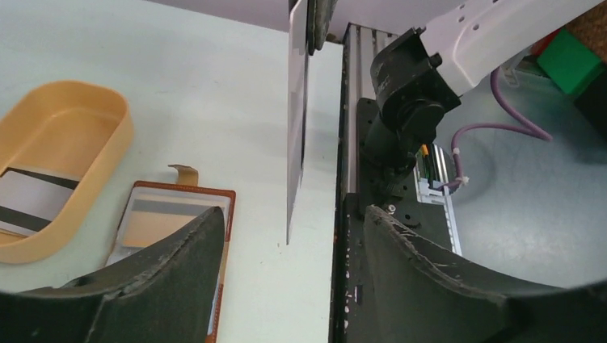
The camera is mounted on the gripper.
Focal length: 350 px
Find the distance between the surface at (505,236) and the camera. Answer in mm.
406 mm.
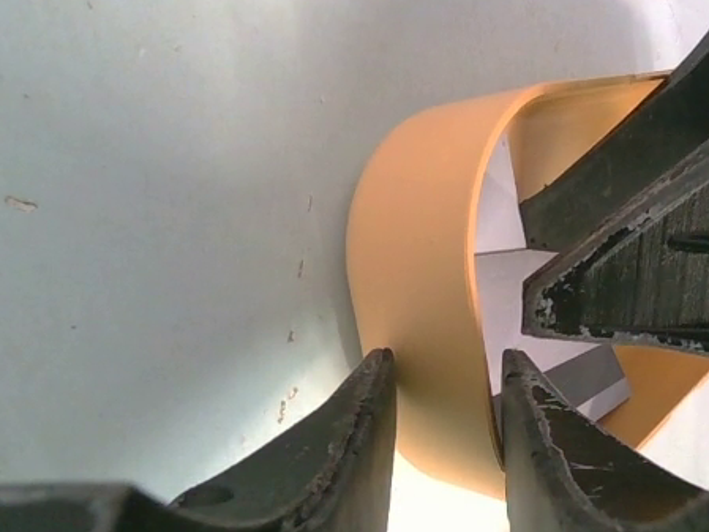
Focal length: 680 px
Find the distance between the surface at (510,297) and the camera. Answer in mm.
186 mm.
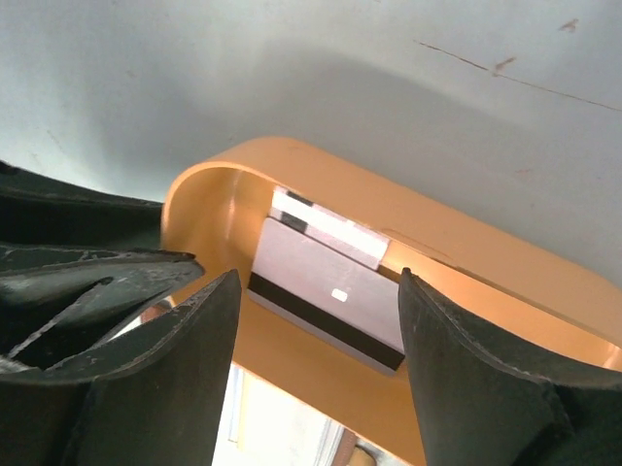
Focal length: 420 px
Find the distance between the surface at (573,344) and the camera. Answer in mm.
162 mm.
